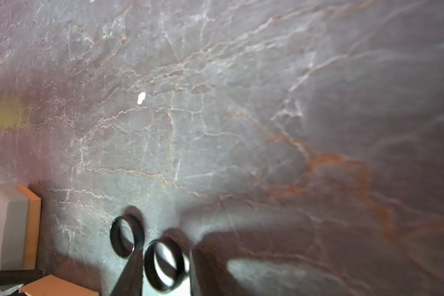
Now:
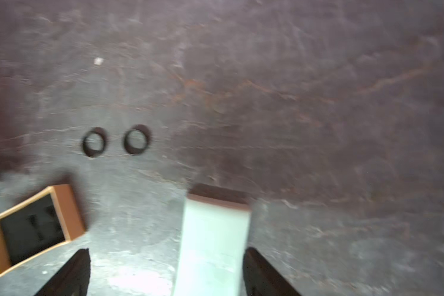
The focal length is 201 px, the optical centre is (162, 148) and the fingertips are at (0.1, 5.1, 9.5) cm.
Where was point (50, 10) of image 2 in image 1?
[94, 25]
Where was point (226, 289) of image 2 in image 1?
out of view
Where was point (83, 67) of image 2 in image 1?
[123, 108]
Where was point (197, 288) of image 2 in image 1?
out of view
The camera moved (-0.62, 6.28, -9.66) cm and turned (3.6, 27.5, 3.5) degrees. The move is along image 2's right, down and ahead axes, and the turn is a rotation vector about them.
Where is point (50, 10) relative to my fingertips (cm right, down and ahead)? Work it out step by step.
Same point in image 1: (94, 25)
Lens distortion: small
Without the rotation = (94, 25) rotated by (-3.6, -27.5, -3.5) degrees = (-52, 10)
Parallax in x = -52 - 50 = -102 px
Pixels from centre = -52 - 162 = -214 px
Depth = (focal length * move right - pixels from centre * move ahead) / parallax = (201 * (-0.62) - (-214) * (-9.66)) / (-102) = (-124.62 - 2067.24) / (-102) = -2191.86 / (-102) = 21.5 cm
Right of the camera ~ -12.0 cm
Down from the camera ~ -13.8 cm
From the fingertips = (right, down, depth) - fingertips = (-12.0, -13.8, 21.5) - (0.1, 5.1, 9.5) = (-12.1, -18.9, 12.0) cm
Is that point where the fingertips would close? no
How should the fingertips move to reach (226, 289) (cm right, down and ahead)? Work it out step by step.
Same point in image 1: out of view, so can't triangulate
Estimated depth ~ 15.2 cm
Right of the camera ~ 4.9 cm
Down from the camera ~ 10.0 cm
From the fingertips = (right, down, depth) - fingertips = (4.9, 10.0, 15.2) - (0.1, 5.1, 9.5) = (4.8, 4.9, 5.7) cm
Is that point where the fingertips would close? no
